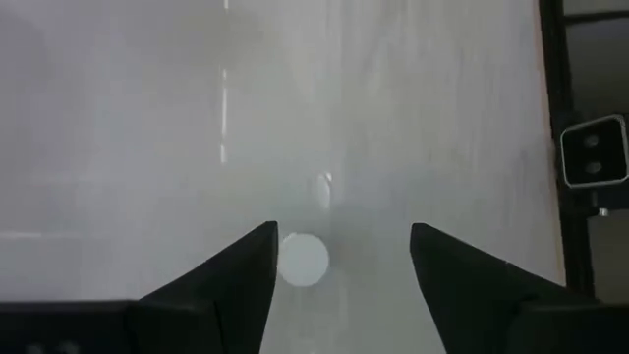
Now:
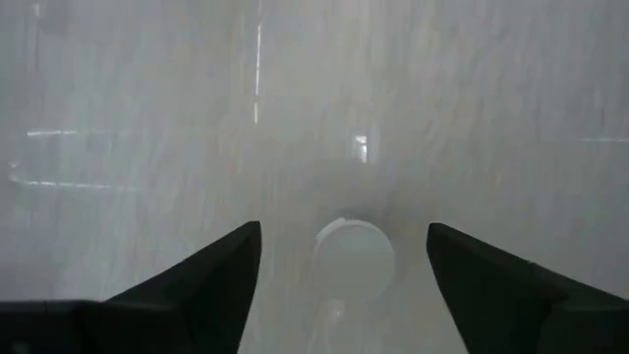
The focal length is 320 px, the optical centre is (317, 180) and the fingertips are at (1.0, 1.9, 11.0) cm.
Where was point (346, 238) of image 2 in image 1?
[299, 246]
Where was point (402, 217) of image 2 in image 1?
[345, 236]
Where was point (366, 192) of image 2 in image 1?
[317, 216]
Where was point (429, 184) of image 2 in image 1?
[369, 210]
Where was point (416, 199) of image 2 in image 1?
[354, 221]
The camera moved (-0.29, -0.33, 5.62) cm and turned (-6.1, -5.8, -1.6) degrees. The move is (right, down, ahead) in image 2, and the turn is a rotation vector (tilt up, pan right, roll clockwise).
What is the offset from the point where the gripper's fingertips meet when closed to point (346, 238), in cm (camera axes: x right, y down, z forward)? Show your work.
In image 1: (299, 246)
Lens distortion: small
Without the rotation = (299, 246) rotated by (6.1, 5.8, 1.6) degrees = (330, 211)
Parallax in y = 211 − 238 = -27 px
Pixels from centre = 211 − 180 = 31 px
Depth = (focal length × move down − pixels from centre × move ahead) / parallax = (320 × (-0.33) − 31 × 5.62) / (-27) = (-105.6 − 174.22) / (-27) = -279.82 / (-27) = 10.4 cm
Right of the camera = (x − centre x) × depth / focal length = (346 − 317) × 10.4 / 320 = 0.9 cm
Down from the camera = (y − centre y) × depth / focal length = (238 − 180) × 10.4 / 320 = 1.9 cm
From the fingertips = (right, down, depth) − fingertips = (0.9, 1.9, 10.4) − (1.0, 1.9, 11.0) = (-0.1, 0.0, -0.6) cm
Is that point where the fingertips would close? yes
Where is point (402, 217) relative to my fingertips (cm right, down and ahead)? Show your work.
In image 1: (345, 236)
Lens distortion: small
Without the rotation = (345, 236) rotated by (6.1, 5.8, 1.6) degrees = (376, 203)
Parallax in x = 376 − 402 = -26 px
Pixels from centre = 376 − 317 = 59 px
Depth = (focal length × move right − pixels from centre × move ahead) / parallax = (320 × (-0.29) − 59 × 5.62) / (-26) = (-92.8 − 331.58) / (-26) = -424.38 / (-26) = 16.3 cm
Right of the camera = (x − centre x) × depth / focal length = (402 − 317) × 16.3 / 320 = 4.3 cm
Down from the camera = (y − centre y) × depth / focal length = (217 − 180) × 16.3 / 320 = 1.9 cm
From the fingertips = (right, down, depth) − fingertips = (4.3, 1.9, 16.3) − (1.0, 1.9, 11.0) = (3.3, 0.0, 5.3) cm
Is that point where the fingertips would close? no
